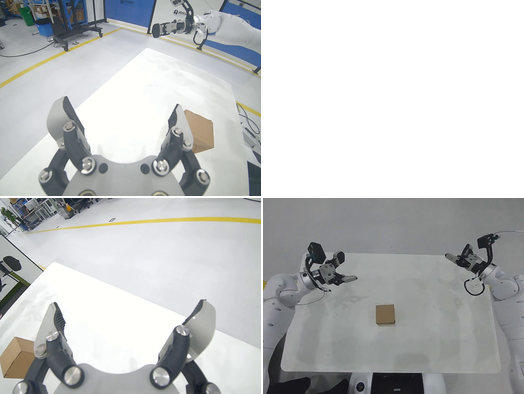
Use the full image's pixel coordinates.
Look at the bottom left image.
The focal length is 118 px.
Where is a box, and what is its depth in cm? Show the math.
Position in the image: (16, 355)
Edge pixels: (6, 377), (26, 340)
Size in the image = √((26 - 6)² + (377 - 340)²) = 42 px
Actual size ≈ 11.0 cm
Distance = focal length × actual size / size in the image = 118 × 11.0 / 42 = 30.9 cm
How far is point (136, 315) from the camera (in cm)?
31.3
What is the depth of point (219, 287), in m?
0.796
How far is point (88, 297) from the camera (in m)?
0.426
